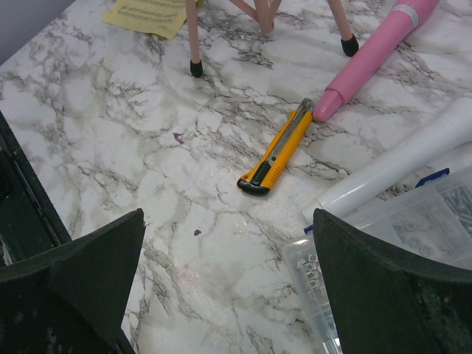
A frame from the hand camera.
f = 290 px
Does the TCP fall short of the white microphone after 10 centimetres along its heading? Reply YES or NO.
YES
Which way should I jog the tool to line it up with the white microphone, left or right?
Pretty sure it's right.
